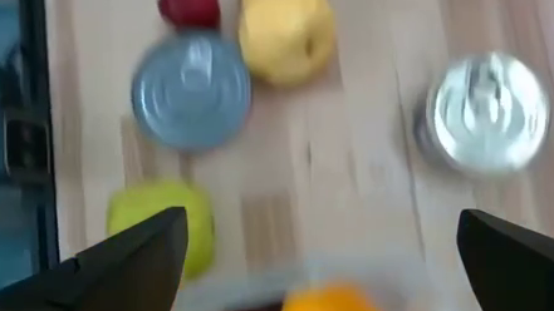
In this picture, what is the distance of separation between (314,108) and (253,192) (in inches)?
3.12

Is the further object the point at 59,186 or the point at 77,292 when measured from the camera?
the point at 59,186

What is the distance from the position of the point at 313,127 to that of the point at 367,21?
96mm

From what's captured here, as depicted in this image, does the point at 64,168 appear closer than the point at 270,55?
No

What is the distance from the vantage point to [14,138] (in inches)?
10.75

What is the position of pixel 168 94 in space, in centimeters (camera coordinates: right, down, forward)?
(-7.5, -4.3, 28.8)

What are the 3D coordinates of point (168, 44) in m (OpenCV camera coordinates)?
(-0.077, -0.079, 0.294)

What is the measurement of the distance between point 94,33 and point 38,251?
0.172 m

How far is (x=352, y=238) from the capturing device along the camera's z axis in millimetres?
301

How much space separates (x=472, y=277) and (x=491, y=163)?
7.49 inches

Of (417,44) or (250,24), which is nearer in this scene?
(250,24)

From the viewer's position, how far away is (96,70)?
12.69 inches

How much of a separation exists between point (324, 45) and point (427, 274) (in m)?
0.181

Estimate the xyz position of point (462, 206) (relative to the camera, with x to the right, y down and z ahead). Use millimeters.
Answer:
(139, 38, 302)

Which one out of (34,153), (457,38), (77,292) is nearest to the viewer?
(77,292)

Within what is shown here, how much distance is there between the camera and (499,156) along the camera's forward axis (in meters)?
0.263

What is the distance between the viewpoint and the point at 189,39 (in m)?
0.293

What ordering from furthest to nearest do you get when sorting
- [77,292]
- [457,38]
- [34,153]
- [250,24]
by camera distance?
[457,38] > [34,153] > [250,24] > [77,292]

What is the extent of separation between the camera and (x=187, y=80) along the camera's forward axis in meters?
0.288

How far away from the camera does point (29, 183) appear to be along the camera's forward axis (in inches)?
11.26

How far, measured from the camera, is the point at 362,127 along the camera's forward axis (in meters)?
0.311

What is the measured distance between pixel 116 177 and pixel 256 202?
0.353 feet

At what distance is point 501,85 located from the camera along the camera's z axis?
0.886ft
